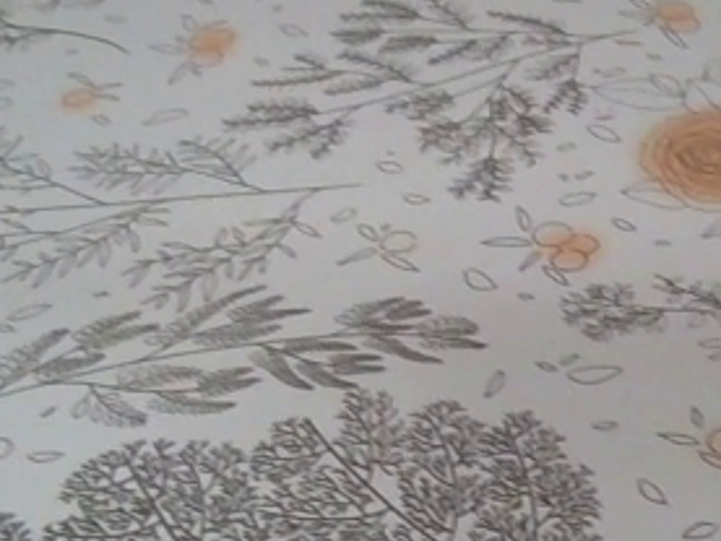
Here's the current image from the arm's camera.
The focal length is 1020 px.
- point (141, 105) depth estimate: 30.7 centimetres
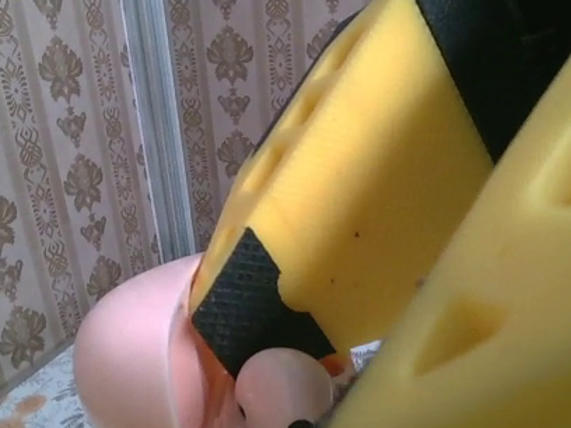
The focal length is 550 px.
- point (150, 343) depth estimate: 5.9 centimetres
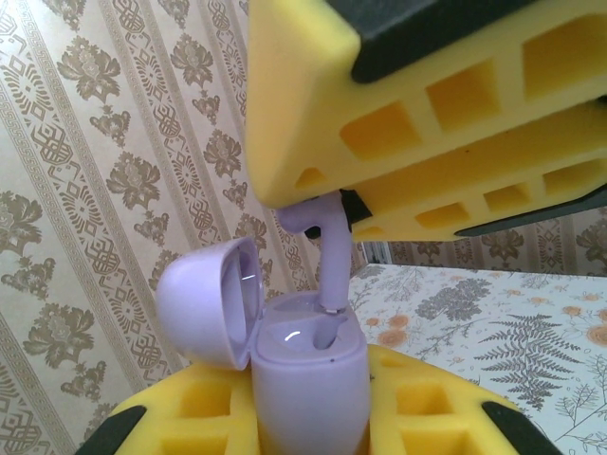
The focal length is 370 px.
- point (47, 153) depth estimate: 40.0 centimetres
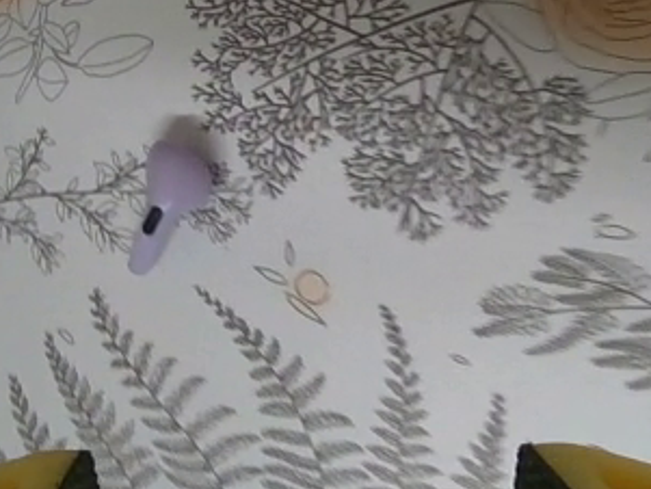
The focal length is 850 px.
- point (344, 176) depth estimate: 17.2 centimetres
